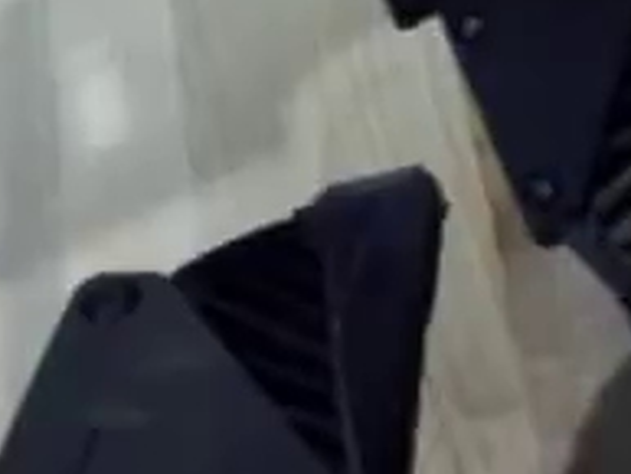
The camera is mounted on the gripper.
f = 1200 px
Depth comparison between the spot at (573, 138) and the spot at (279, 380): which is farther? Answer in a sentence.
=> The spot at (573, 138) is deeper.
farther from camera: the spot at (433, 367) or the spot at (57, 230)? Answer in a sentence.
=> It's the spot at (57, 230).
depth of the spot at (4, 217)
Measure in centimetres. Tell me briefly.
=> Depth: 42 centimeters.
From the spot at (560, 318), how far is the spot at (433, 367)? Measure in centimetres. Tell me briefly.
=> About 4 centimeters apart.
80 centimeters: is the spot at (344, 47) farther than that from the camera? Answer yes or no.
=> No.
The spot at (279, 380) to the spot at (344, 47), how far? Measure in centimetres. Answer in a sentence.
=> They're about 25 centimeters apart.
